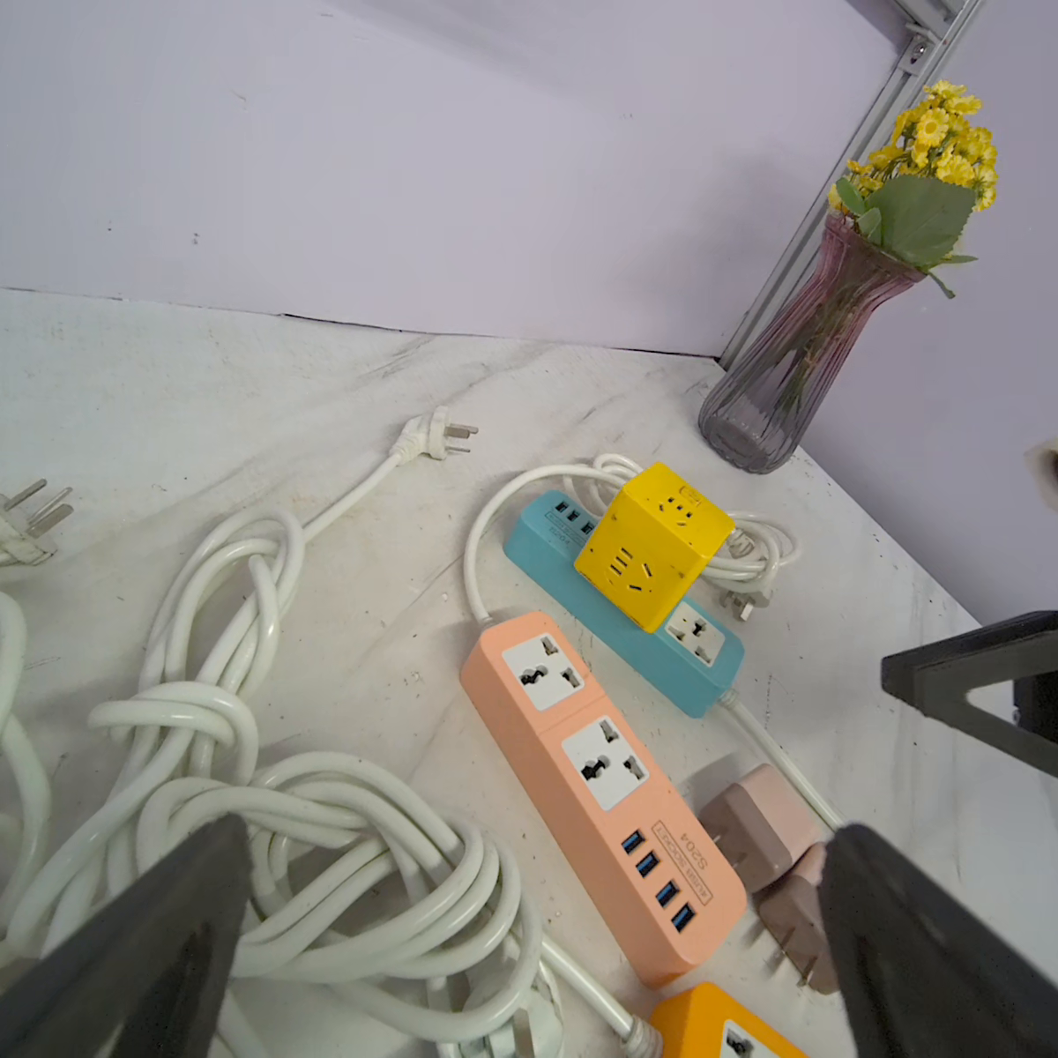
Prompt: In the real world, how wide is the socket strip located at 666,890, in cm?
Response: 6 centimetres.

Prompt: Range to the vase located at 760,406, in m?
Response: 0.59 metres.

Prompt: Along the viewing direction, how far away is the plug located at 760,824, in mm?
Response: 290 millimetres.

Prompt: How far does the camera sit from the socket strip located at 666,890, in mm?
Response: 248 millimetres.

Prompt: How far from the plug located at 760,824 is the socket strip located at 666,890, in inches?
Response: 3 inches.

